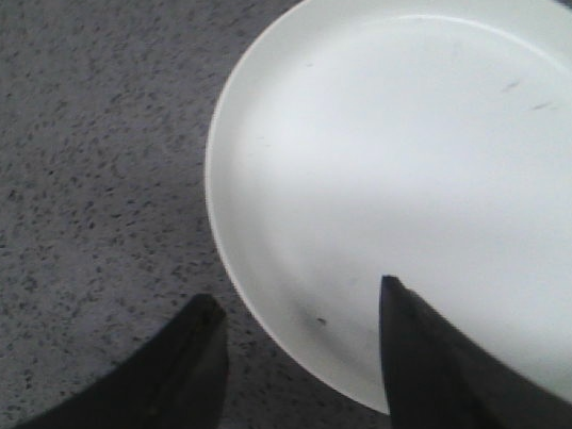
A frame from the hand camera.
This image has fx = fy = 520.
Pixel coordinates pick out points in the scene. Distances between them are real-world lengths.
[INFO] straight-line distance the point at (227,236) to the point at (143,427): 5.8 inches
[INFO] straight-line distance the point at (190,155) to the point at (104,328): 3.1 inches
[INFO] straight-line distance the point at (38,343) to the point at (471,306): 6.7 inches
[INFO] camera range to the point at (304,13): 9.6 inches
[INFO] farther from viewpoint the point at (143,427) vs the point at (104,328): The point at (104,328)
